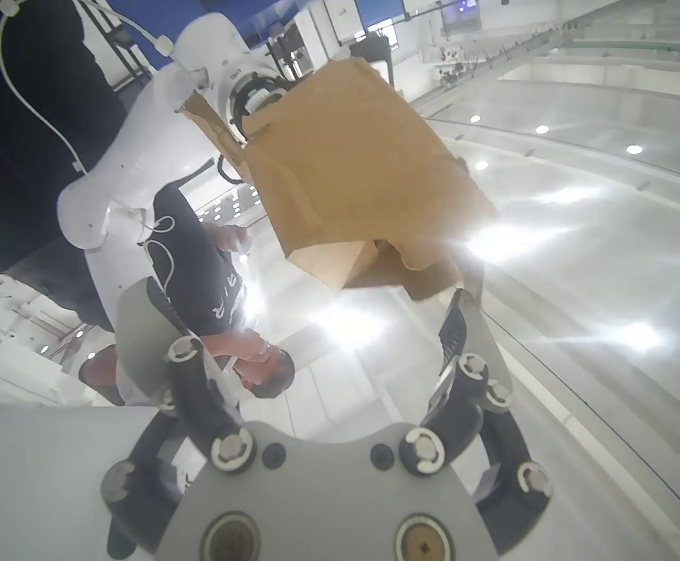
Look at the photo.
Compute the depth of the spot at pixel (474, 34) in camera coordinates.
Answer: 4735 millimetres
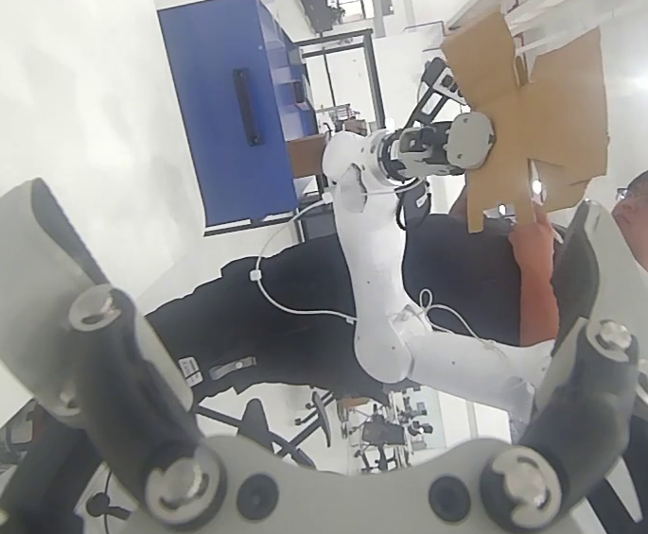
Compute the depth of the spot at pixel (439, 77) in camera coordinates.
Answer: 494 millimetres
